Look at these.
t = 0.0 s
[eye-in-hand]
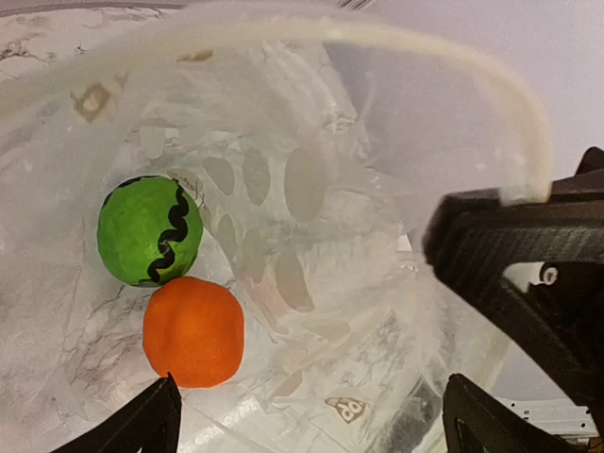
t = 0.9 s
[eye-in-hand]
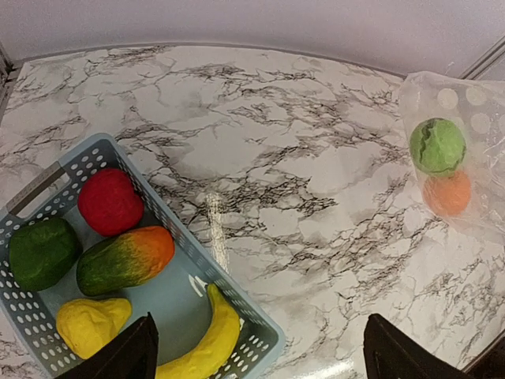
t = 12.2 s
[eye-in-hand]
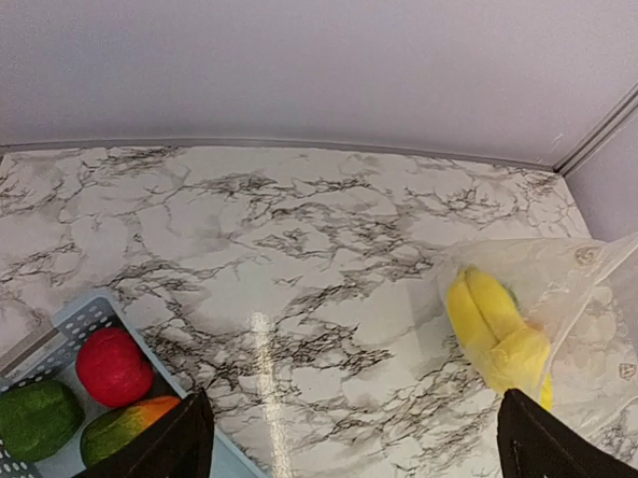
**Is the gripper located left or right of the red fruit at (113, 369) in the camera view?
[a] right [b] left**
[a]

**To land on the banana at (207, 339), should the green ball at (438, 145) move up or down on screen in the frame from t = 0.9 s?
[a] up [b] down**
[b]

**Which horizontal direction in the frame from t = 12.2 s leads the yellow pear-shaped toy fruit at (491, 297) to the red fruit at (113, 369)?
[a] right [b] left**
[b]

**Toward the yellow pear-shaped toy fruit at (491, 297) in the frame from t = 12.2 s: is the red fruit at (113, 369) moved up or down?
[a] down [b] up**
[b]

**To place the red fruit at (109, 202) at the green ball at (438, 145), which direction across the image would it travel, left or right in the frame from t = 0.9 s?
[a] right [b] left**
[a]

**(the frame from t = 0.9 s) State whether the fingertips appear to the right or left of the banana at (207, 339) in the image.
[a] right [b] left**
[a]

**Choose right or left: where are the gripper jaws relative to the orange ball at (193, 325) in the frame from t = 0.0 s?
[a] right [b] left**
[a]

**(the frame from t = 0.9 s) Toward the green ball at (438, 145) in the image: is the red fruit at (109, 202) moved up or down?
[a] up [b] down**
[a]

